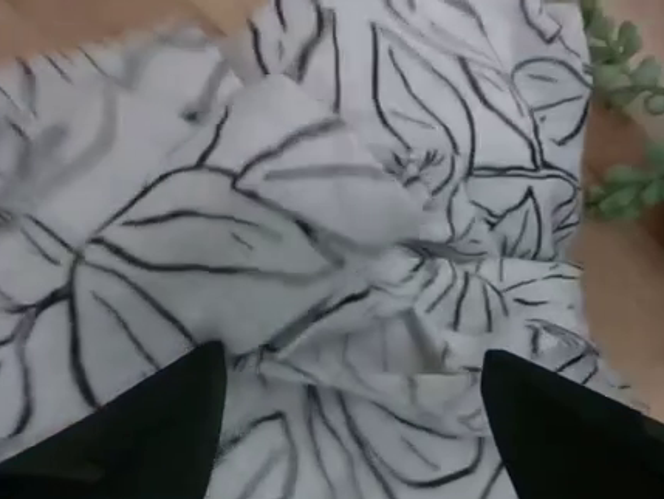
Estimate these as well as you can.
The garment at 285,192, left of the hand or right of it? left
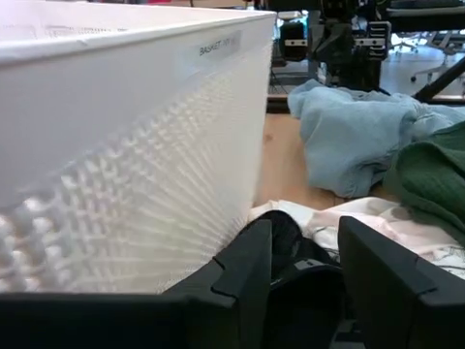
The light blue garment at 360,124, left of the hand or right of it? right
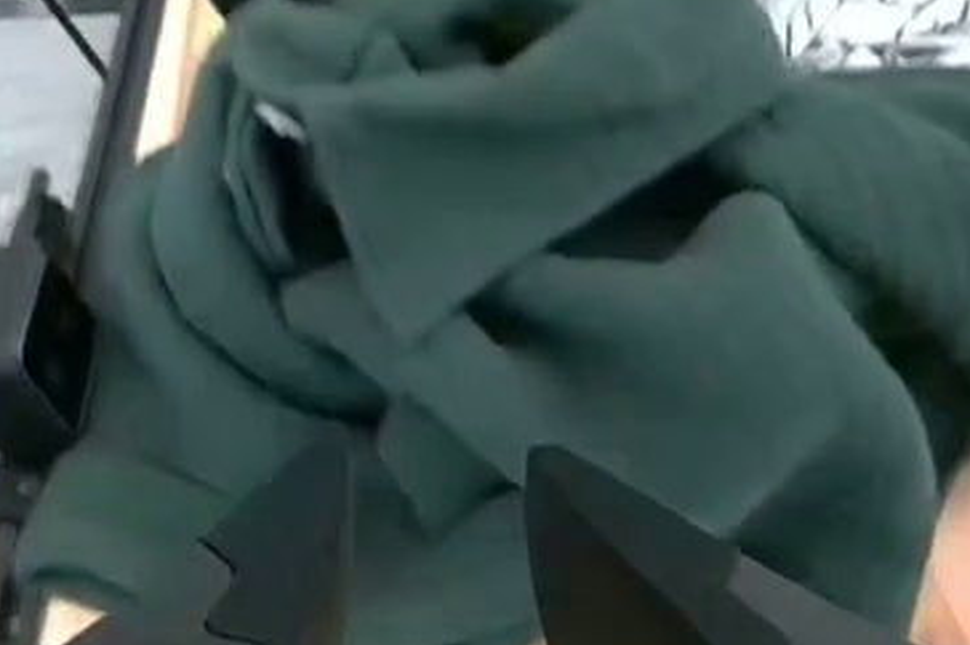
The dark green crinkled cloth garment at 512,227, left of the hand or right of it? right
